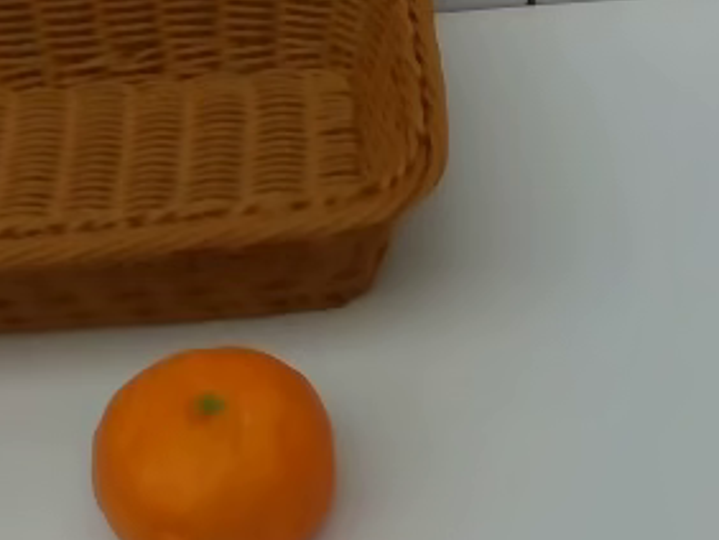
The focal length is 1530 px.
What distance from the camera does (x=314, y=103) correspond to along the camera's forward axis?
24.32 inches

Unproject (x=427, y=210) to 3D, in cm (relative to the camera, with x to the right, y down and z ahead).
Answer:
(2.6, -2.3, 58.3)

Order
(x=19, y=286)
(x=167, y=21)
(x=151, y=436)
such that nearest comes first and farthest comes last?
(x=151, y=436), (x=19, y=286), (x=167, y=21)

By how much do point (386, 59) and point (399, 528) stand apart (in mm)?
187

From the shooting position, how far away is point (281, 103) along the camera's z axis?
2.035ft

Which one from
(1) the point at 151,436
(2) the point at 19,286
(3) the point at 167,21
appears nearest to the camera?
(1) the point at 151,436

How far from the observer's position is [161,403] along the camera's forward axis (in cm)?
44.6

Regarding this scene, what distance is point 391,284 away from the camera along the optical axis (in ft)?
1.821

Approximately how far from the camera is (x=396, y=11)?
56.7cm

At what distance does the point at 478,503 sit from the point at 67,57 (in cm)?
27.3

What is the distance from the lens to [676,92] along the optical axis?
622 millimetres

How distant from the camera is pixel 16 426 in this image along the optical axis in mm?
520

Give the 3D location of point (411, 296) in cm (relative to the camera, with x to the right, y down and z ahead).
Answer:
(1.9, 1.0, 54.8)

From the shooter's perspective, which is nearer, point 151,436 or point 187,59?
point 151,436

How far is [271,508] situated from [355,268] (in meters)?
0.112

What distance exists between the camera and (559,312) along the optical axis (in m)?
0.536

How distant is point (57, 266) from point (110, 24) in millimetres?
171

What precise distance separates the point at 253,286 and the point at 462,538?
0.117 metres

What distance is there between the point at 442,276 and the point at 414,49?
0.265 ft

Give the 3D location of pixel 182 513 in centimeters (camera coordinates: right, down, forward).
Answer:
(-5.0, 6.9, 42.9)

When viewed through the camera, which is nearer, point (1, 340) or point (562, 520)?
point (562, 520)

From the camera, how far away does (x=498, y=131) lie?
0.616m
